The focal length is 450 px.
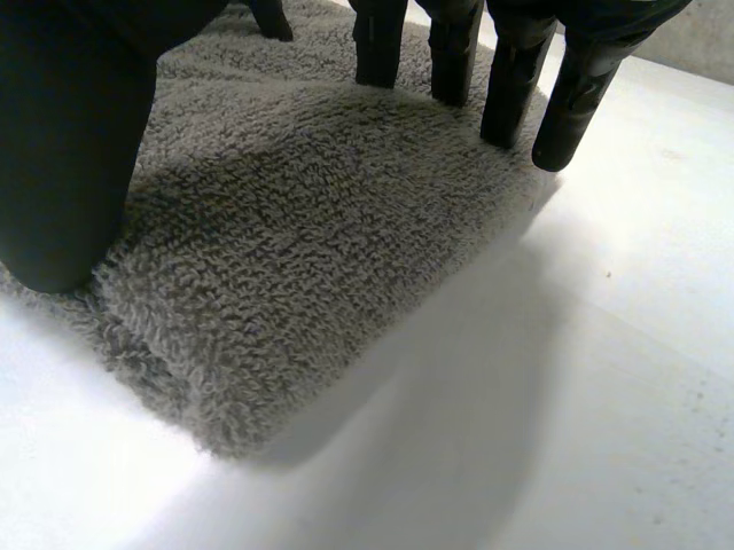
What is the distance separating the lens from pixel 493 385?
0.131m

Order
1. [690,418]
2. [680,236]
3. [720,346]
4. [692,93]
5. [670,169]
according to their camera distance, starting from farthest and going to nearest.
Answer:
[692,93], [670,169], [680,236], [720,346], [690,418]

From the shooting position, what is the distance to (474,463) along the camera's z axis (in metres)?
0.114

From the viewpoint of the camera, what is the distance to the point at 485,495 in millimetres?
108

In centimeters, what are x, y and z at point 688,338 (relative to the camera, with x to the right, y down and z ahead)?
(11.4, 2.4, 15.7)

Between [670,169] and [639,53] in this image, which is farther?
[639,53]

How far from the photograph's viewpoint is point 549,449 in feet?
0.388

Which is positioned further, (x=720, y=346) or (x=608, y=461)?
(x=720, y=346)

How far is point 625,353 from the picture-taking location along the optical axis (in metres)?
0.146

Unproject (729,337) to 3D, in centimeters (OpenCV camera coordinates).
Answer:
(13.1, 2.4, 16.0)

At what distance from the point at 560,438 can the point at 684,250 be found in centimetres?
13.3

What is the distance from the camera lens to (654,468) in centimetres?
11.7

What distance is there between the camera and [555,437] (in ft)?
0.397

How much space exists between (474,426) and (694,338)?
95 mm

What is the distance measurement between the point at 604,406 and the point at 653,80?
18.04 inches

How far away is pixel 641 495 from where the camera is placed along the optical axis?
0.365 feet

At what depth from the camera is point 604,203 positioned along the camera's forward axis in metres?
0.220

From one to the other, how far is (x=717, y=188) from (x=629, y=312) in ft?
0.514

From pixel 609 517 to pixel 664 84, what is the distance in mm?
483

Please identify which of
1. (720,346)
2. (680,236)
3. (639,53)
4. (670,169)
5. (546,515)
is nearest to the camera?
(546,515)

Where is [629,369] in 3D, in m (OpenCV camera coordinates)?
(0.084, 0.031, 0.141)

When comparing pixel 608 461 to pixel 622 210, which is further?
pixel 622 210

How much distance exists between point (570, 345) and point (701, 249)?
4.30 inches
